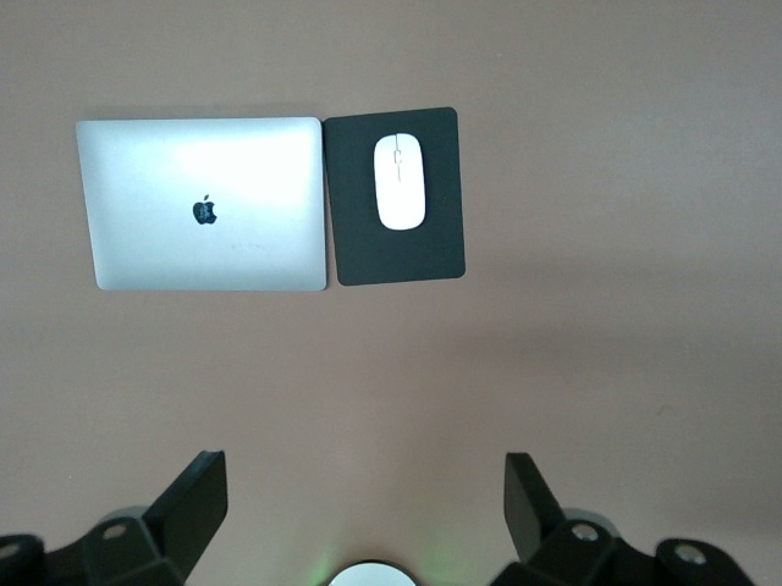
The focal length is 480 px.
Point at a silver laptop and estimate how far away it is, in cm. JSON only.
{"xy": [202, 204], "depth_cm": 58.7}
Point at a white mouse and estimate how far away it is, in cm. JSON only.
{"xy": [400, 192], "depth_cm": 57.7}
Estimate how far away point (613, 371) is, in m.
0.626
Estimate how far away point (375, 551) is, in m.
0.691
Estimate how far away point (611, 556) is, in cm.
9.8
